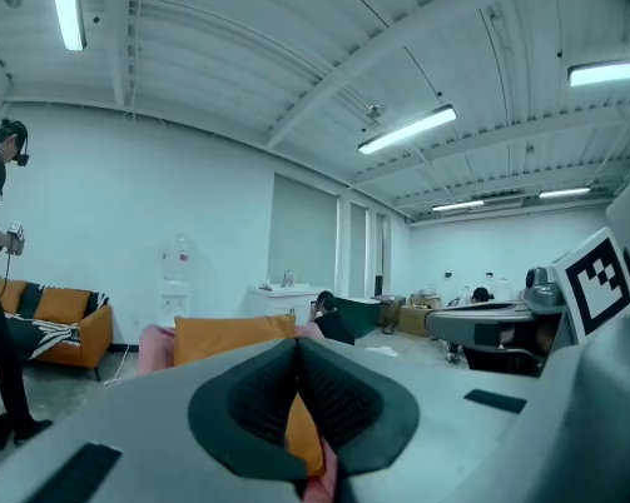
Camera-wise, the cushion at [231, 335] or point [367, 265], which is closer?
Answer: The cushion at [231, 335] is closer to the camera.
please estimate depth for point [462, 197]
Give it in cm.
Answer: I'd say 400.4 cm.
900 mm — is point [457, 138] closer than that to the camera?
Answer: no
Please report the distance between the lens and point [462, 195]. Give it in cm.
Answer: It's 392.5 cm away.
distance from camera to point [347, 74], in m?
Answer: 1.354 m from the camera.
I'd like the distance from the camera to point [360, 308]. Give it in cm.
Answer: Roughly 316.9 cm.
